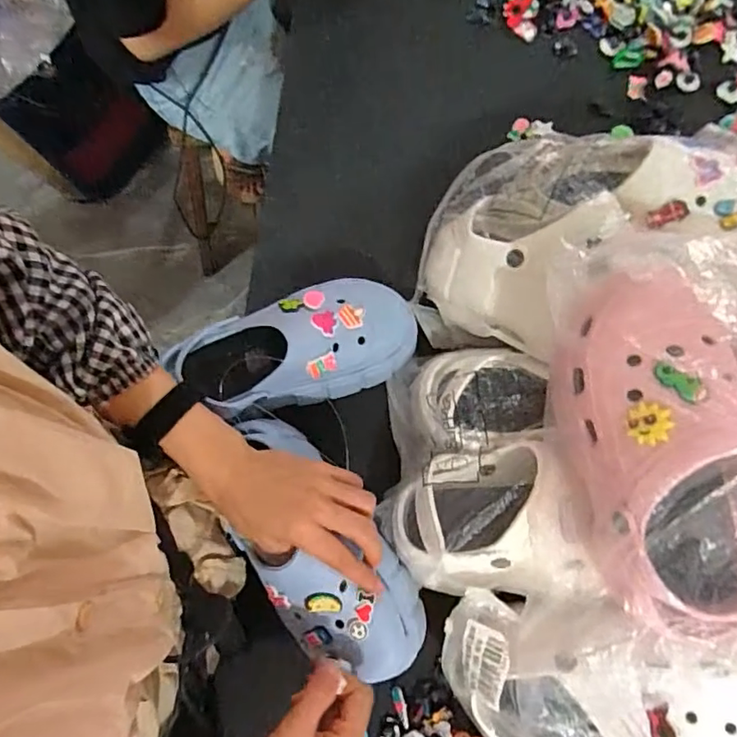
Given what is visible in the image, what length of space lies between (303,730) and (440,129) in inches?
38.35

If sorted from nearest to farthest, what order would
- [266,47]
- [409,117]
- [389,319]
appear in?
1. [389,319]
2. [266,47]
3. [409,117]

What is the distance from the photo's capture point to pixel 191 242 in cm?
138.0

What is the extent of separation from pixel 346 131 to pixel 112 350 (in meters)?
0.84

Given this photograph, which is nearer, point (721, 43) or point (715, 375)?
point (715, 375)

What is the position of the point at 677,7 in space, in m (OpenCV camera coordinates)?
(0.360, -0.419, 0.715)

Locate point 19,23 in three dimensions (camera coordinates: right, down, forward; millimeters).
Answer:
(-671, -655, 1101)

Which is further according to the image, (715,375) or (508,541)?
(508,541)

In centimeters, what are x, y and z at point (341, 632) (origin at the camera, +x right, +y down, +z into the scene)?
(-2.2, 21.3, 43.5)

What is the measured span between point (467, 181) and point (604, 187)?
119 millimetres

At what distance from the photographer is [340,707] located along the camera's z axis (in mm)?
386

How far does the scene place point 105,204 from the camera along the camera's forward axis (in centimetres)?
134.8

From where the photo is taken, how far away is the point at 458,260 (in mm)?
538

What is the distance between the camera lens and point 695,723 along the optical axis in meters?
0.38

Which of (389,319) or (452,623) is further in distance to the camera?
(389,319)

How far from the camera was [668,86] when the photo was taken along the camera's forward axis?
27.66 inches

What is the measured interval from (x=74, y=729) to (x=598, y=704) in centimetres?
34.3

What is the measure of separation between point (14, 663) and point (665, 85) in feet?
2.71

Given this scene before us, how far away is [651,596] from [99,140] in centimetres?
134.4

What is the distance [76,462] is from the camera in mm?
258

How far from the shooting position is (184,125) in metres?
0.95

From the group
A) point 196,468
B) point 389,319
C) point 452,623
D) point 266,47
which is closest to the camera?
point 196,468

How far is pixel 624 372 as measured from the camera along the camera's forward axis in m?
0.39
